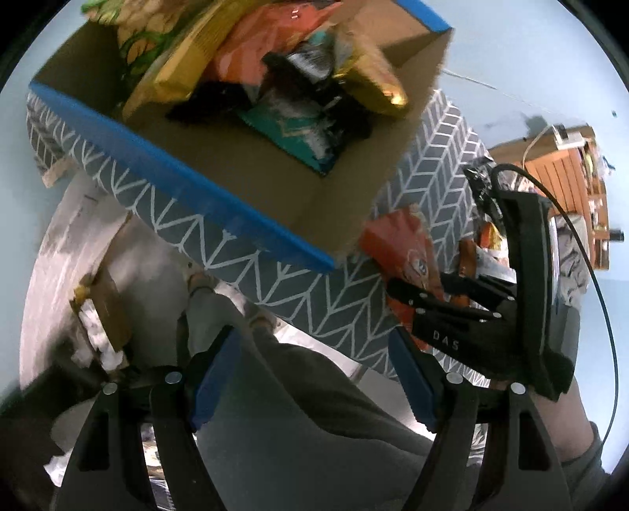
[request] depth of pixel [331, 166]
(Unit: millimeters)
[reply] That's 199 millimeters.
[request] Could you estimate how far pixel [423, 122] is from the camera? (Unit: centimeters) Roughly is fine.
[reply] Roughly 25 centimeters from the viewpoint.
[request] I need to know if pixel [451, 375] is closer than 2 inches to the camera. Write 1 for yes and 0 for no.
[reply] 0
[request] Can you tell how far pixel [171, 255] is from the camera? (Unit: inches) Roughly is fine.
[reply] The depth is 32 inches.
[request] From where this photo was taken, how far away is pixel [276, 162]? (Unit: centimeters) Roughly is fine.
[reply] Approximately 19 centimeters.
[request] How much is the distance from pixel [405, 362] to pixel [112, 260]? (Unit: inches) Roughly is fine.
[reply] ~41 inches
